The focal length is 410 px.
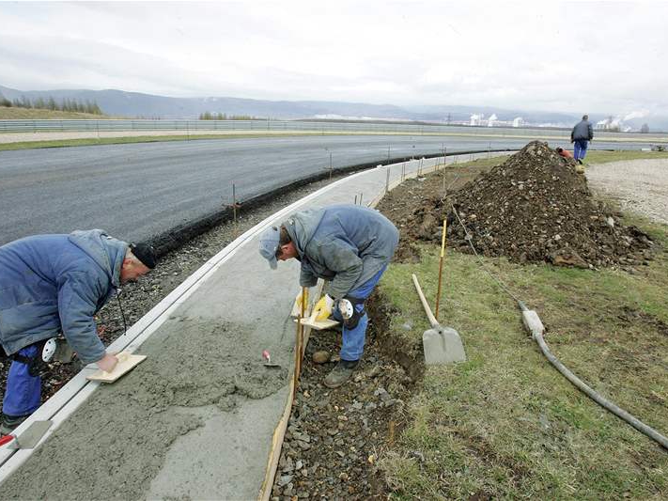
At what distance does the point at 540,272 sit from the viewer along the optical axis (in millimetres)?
6071

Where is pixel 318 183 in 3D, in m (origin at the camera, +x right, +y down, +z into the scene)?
(-0.43, -1.97, 12.12)

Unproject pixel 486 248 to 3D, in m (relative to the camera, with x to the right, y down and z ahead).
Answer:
(2.54, -0.03, 6.76)

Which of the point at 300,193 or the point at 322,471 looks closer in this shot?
the point at 322,471

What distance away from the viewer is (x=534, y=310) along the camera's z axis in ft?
16.0

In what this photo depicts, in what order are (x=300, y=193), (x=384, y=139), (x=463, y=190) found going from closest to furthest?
(x=463, y=190) → (x=300, y=193) → (x=384, y=139)

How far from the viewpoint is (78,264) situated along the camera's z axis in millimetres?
3114

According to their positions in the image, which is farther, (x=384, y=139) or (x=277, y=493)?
(x=384, y=139)

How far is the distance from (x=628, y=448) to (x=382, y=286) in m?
3.11

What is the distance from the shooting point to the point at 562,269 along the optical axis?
612 centimetres

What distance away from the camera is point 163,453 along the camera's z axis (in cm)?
284

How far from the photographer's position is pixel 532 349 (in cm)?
415

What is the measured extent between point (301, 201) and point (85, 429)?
6.79 m

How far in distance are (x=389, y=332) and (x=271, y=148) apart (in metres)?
16.3

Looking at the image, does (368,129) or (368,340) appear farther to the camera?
(368,129)

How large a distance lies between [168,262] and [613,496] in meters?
5.81

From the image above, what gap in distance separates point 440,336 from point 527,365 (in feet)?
2.82

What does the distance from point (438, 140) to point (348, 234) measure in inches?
1196

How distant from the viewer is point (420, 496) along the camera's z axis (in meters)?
2.69

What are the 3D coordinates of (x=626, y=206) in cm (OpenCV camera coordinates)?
(733, -111, 1004)

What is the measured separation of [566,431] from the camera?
311 cm

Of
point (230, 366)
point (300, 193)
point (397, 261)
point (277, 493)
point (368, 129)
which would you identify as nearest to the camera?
point (277, 493)

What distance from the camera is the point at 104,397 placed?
3322mm
